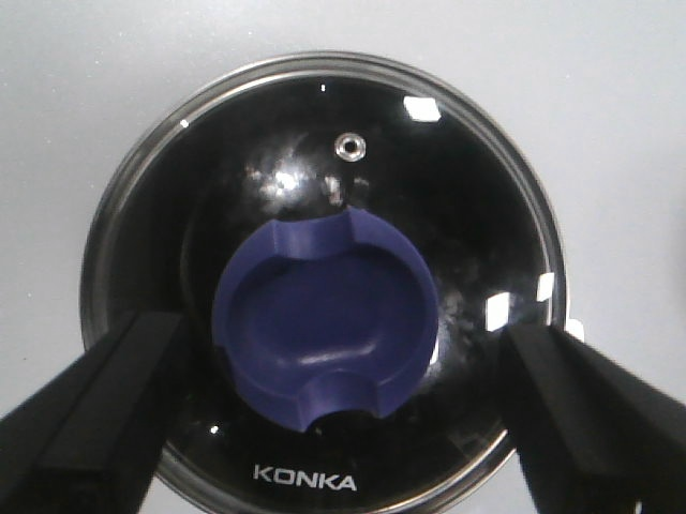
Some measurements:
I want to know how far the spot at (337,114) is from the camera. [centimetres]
approx. 18.6 cm
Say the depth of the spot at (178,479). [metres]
approx. 0.188 m
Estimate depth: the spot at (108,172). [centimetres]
approx. 27.5 cm
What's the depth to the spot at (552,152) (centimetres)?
approx. 28.1 cm
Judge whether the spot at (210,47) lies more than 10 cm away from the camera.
yes
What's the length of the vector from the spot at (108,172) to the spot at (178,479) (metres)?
approx. 0.160 m
